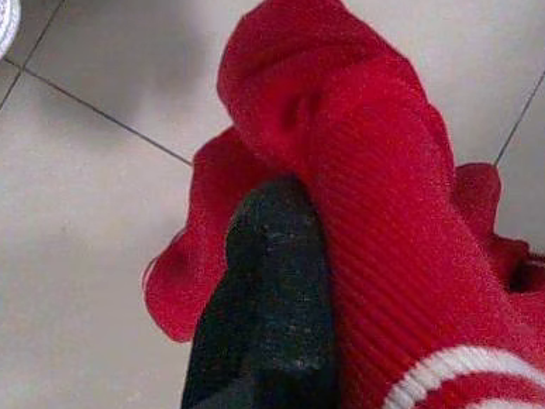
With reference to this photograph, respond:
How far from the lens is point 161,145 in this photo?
0.714 m

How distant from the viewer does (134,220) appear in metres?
0.711

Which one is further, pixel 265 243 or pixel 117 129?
pixel 117 129

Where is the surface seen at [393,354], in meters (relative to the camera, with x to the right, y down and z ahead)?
(0.012, 0.015, 0.058)

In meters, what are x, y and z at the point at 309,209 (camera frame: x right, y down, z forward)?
(0.005, 0.001, 0.072)

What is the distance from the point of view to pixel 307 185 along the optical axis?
78 mm

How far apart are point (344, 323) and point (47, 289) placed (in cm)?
73.4

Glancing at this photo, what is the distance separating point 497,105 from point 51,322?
1.944 feet

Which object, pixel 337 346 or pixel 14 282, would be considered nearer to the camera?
pixel 337 346

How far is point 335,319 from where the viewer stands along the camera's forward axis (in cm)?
6.2

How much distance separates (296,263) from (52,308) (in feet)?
2.383

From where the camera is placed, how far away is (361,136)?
0.243 ft

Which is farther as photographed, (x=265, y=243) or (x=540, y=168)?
(x=540, y=168)

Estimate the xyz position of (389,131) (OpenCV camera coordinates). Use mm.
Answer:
(15, -9, 74)

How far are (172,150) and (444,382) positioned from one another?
0.674 metres

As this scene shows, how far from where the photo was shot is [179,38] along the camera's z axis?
723 mm

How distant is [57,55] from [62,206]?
0.670 ft

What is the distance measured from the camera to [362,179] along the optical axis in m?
0.070

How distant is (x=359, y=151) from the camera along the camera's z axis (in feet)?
0.238

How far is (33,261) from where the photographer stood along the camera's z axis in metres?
0.735

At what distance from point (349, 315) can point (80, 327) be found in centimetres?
71.3
